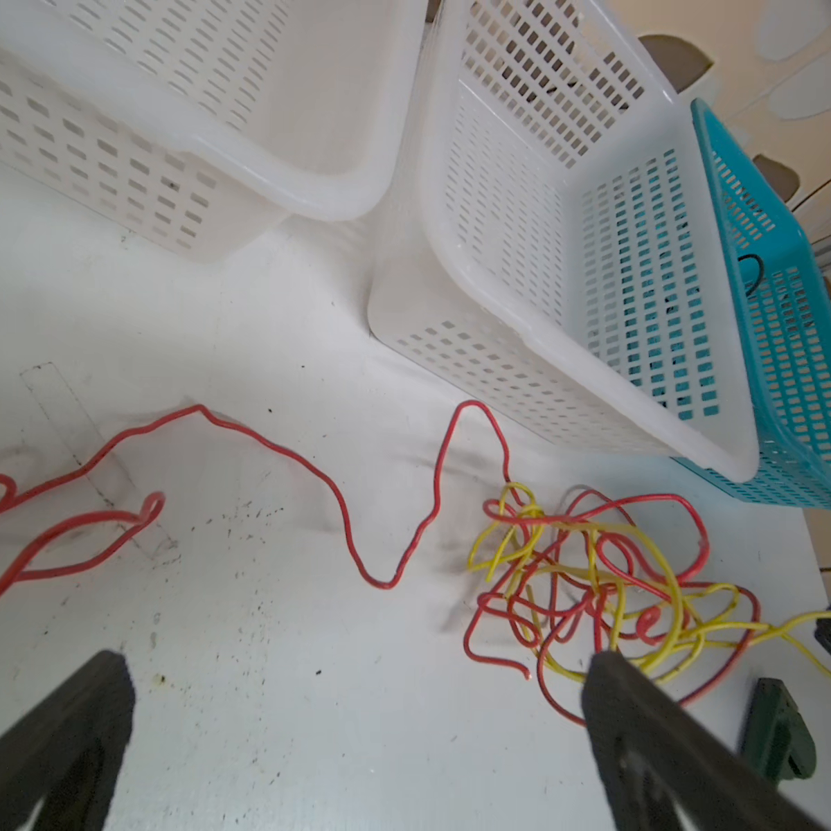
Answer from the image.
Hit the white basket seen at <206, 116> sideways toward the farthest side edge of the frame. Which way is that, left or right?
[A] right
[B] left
A
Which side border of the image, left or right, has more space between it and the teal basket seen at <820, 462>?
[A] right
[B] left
B
